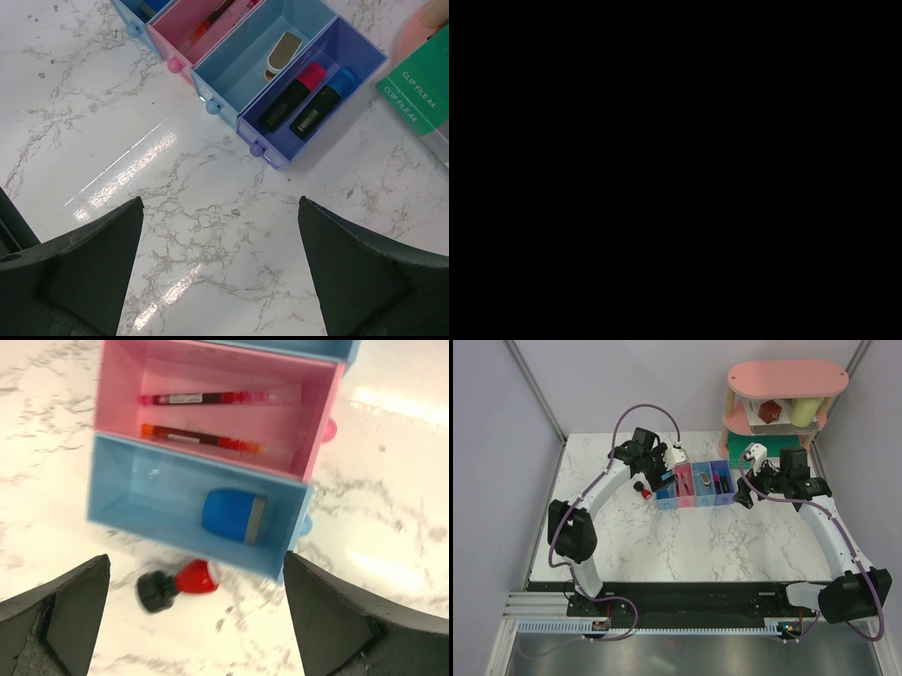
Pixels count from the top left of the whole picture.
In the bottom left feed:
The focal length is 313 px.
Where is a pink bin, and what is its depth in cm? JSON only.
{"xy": [124, 376], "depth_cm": 26.2}
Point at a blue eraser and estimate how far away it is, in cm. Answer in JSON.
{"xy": [233, 515], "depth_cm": 27.3}
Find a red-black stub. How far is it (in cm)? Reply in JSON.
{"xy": [179, 585], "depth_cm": 29.9}
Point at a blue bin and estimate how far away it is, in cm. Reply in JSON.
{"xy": [147, 493], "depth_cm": 31.6}
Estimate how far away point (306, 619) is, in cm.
11.7
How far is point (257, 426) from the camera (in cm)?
27.3
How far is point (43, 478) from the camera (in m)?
0.35
